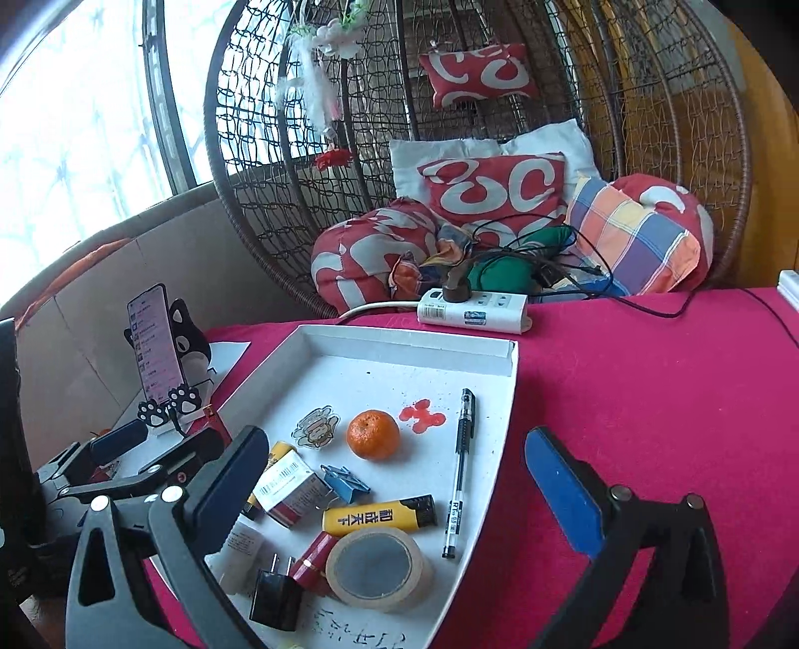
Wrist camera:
Operator: For an observer way out past the tape roll located at <375, 568> and the black pen located at <467, 400>, facing the camera, which would be the background object, the tape roll located at <375, 568> or the black pen located at <467, 400>?
Robot: the tape roll
Operator: If a robot cleared objects in order of distance from the camera, farthest first, would the tangerine located at <373, 431> be cleared before the tape roll located at <375, 568>?
Robot: yes
Operator: For a loop over y counting up from 0 in top-left-origin pixel coordinates, which is reached first, the black pen located at <467, 400> or the tape roll located at <375, 568>?
Robot: the black pen
